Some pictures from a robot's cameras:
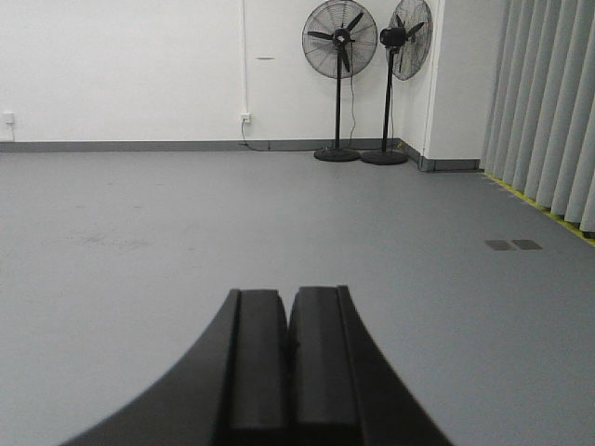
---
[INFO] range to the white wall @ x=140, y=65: 3.96 m
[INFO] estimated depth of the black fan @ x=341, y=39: 3.72 m
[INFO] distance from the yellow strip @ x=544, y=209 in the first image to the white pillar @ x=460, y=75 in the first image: 1.11 m
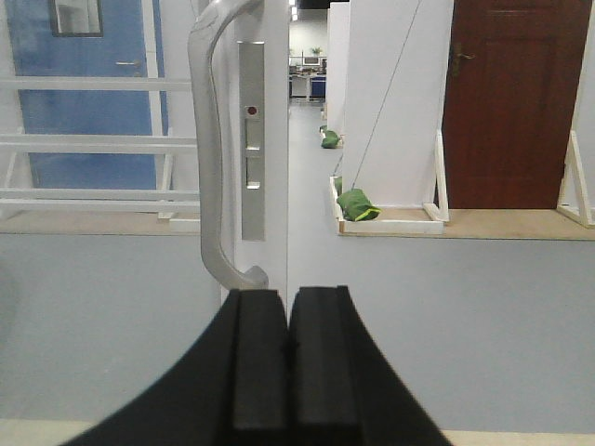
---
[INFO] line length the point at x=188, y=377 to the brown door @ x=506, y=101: 3.30 m
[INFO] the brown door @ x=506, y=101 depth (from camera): 2.98 m
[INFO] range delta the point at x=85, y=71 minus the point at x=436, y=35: -2.40 m
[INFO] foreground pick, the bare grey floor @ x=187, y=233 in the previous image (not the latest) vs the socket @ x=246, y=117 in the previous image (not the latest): the bare grey floor
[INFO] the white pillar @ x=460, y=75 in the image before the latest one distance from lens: 3.28 m
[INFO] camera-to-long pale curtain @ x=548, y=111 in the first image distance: 2.64 m
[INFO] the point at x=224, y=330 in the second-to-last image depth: 0.11 m
